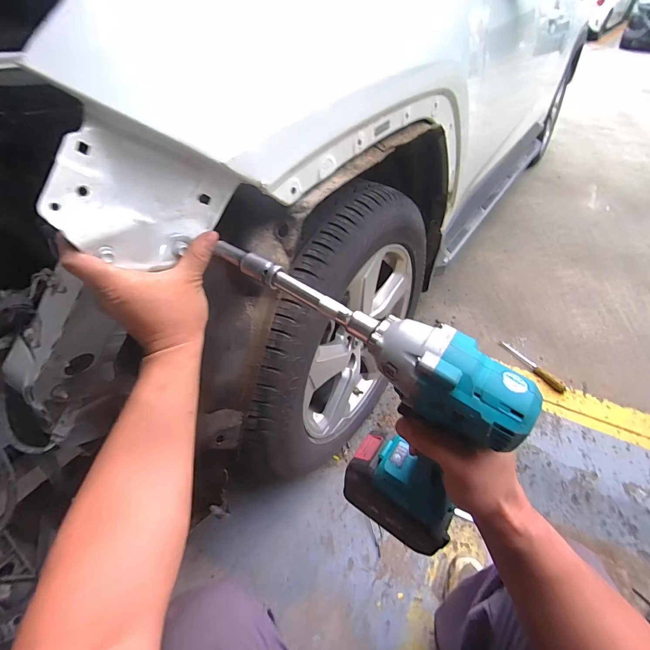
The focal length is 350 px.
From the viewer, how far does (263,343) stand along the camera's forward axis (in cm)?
46.5

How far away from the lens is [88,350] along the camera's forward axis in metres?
0.49

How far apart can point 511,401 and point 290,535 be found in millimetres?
799

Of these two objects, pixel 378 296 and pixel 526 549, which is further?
pixel 378 296

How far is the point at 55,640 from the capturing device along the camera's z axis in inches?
9.38

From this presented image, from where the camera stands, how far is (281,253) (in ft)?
1.40

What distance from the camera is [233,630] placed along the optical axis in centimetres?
41.7

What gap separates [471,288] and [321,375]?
3.316ft

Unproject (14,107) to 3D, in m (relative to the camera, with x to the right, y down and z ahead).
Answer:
(-0.348, -0.249, 0.404)

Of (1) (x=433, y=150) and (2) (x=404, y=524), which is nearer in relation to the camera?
(2) (x=404, y=524)

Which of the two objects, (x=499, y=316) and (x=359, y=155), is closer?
(x=359, y=155)

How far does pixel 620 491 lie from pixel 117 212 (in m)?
1.27

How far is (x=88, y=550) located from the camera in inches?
10.41

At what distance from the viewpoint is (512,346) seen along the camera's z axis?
1249mm

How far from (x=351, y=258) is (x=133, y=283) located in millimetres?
355

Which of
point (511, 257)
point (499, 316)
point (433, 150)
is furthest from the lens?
point (511, 257)

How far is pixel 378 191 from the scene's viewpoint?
0.65m

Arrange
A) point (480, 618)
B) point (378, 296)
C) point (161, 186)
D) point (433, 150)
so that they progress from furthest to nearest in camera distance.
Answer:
1. point (378, 296)
2. point (433, 150)
3. point (480, 618)
4. point (161, 186)

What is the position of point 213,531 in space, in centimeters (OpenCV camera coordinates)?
(-25.5, 47.9, 87.5)

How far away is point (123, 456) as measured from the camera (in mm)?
299

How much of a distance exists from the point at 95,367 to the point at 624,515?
124.0 centimetres

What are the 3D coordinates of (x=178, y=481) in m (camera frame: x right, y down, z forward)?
(-0.120, 0.128, 0.310)

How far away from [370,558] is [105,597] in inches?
28.36
